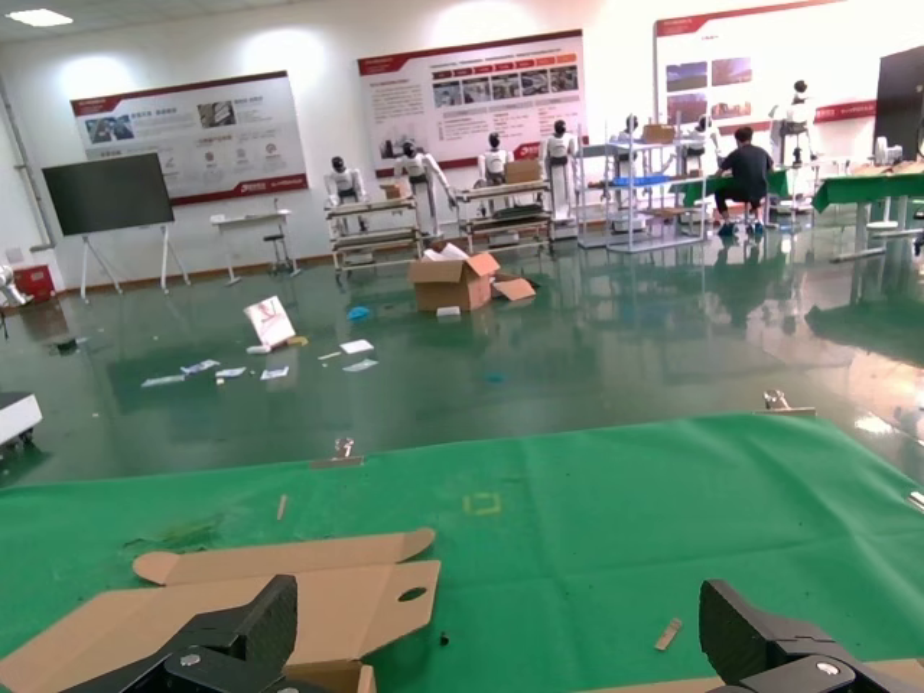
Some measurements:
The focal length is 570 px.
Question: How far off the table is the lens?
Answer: The lens's height over the table is 34.1 centimeters.

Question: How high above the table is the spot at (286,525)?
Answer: Relative to the table, the height of the spot at (286,525) is 0.0 centimeters.

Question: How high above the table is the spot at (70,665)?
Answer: Measured up from the table, the spot at (70,665) is at 3.8 centimeters.

